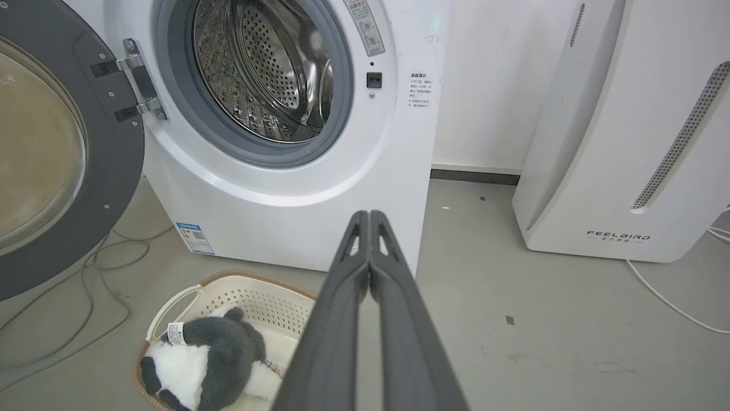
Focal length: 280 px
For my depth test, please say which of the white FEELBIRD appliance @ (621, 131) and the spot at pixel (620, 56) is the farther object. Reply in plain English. Comparing the spot at pixel (620, 56) and the white FEELBIRD appliance @ (621, 131), the more distant object is the white FEELBIRD appliance @ (621, 131).
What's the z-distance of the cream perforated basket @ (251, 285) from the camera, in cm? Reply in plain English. Along the camera's viewing axis, the cream perforated basket @ (251, 285) is 55.8 cm out.
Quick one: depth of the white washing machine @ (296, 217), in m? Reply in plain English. The range from the camera to the white washing machine @ (296, 217) is 0.595 m.
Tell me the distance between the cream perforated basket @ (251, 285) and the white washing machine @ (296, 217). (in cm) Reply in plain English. In the real scene, the cream perforated basket @ (251, 285) and the white washing machine @ (296, 217) are separated by 16.2 cm, point to point.
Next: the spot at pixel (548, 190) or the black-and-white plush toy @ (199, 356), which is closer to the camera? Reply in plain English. In the depth comparison of the spot at pixel (548, 190) and the black-and-white plush toy @ (199, 356), the closer one is the black-and-white plush toy @ (199, 356).
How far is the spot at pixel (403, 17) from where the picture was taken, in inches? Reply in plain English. From the lens, the spot at pixel (403, 17) is about 13.5 in away.
